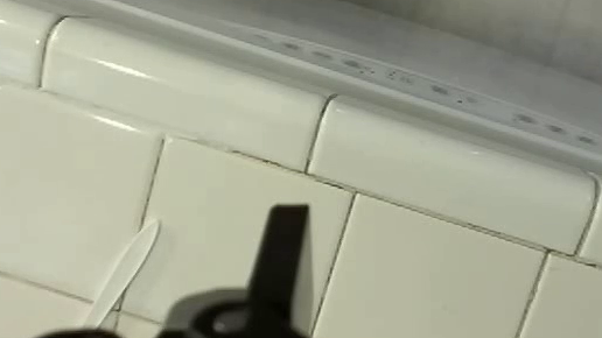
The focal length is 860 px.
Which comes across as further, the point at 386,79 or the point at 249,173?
the point at 386,79

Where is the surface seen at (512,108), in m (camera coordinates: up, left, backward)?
(0.041, -0.145, -0.572)

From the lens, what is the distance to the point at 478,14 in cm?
116.0

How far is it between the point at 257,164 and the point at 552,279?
17.5 centimetres

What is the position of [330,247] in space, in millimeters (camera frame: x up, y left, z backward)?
(-44, -17, -484)

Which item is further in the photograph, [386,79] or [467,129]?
[386,79]

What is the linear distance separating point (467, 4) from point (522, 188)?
0.753 metres

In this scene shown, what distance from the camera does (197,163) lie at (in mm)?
489

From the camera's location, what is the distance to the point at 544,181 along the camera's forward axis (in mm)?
455

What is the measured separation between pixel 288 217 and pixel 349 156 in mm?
322

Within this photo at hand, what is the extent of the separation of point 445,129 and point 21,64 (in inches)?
9.48

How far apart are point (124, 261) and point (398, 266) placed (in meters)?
0.158

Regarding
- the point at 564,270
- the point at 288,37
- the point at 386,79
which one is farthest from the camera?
the point at 288,37

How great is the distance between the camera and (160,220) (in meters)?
0.500

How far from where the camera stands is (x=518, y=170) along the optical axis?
0.457 meters

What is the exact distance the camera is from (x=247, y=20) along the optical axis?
2.022 feet

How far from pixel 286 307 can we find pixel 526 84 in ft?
2.135

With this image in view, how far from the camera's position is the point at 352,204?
476 millimetres

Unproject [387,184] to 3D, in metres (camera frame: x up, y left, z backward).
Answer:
(-0.009, -0.048, -0.469)

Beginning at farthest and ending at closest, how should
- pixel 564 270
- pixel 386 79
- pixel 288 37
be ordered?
pixel 288 37
pixel 386 79
pixel 564 270

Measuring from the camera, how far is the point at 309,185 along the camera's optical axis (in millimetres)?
479

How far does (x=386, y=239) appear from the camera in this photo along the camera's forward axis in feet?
1.563
